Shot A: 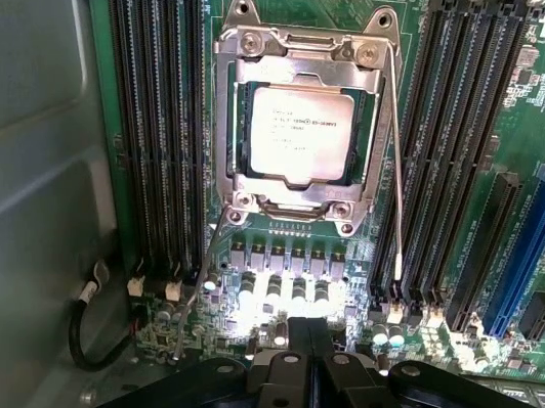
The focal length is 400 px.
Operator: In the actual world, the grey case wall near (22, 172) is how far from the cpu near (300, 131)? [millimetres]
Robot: 108 mm
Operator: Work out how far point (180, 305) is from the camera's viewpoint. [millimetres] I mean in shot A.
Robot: 238 mm
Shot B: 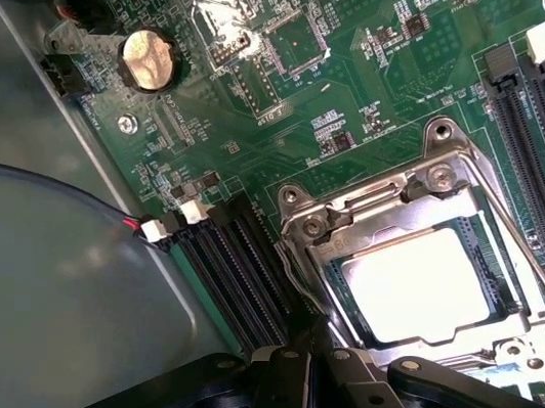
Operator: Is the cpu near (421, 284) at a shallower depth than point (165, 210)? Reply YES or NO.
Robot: YES
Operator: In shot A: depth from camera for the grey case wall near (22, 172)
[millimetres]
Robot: 142 mm
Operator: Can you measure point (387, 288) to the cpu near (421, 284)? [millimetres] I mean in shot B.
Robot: 12 mm
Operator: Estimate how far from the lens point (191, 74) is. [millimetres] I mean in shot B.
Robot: 147 mm
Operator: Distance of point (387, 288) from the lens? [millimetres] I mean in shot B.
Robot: 145 mm
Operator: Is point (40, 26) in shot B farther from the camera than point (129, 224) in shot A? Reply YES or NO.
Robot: NO
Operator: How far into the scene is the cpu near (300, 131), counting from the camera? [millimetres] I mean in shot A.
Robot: 175 mm
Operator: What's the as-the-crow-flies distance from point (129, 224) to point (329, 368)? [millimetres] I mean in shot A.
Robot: 149 mm
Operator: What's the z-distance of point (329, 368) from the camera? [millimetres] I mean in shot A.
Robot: 102 mm
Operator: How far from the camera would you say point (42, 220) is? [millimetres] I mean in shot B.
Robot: 136 mm
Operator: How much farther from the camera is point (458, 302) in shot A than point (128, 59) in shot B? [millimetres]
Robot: 67 mm
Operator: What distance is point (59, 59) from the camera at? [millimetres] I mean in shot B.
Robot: 154 mm
